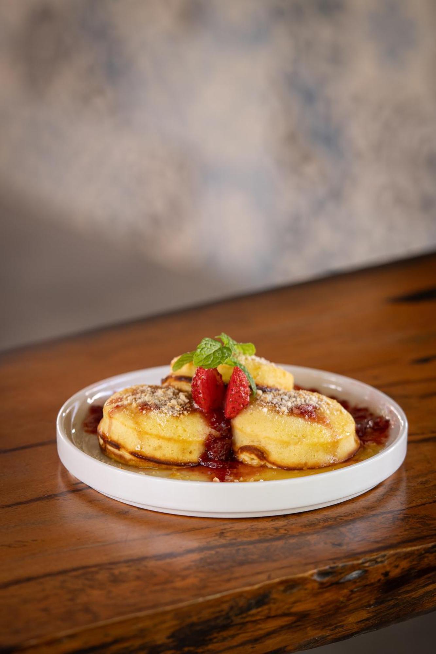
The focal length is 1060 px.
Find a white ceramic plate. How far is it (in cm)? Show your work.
Position in the image: (226, 492)
Edges: (61, 458), (404, 456)
Size in the image = sqrt((404 - 61)^2 + (458 - 456)^2) = 343 px
True size: about 21.8 cm
Depth = focal length * true size / size in the image = 1060 * 21.8 / 343 = 67.4 cm
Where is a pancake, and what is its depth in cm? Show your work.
Position in the image: (252, 365)
Edges: (163, 379), (292, 375)
Size in the image = sqrt((292 - 163)^2 + (379 - 375)^2) = 129 px
True size: about 9.4 cm
Depth = focal length * true size / size in the image = 1060 * 9.4 / 129 = 77.2 cm
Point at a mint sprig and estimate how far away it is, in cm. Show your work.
Position in the image: (218, 355)
Edges: (179, 356), (253, 353)
Size in the image = sqrt((253 - 179)^2 + (356 - 353)^2) = 74 px
True size: about 5.1 cm
Depth = focal length * true size / size in the image = 1060 * 5.1 / 74 = 73.1 cm
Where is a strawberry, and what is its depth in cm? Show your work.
Position in the image: (236, 393)
Edges: (232, 417), (241, 370)
Size in the image = sqrt((241 - 232)^2 + (417 - 370)^2) = 48 px
True size: about 3.2 cm
Depth = focal length * true size / size in the image = 1060 * 3.2 / 48 = 70.7 cm
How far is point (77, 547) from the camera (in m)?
0.643
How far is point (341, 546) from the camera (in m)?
0.637
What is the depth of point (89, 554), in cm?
63.5
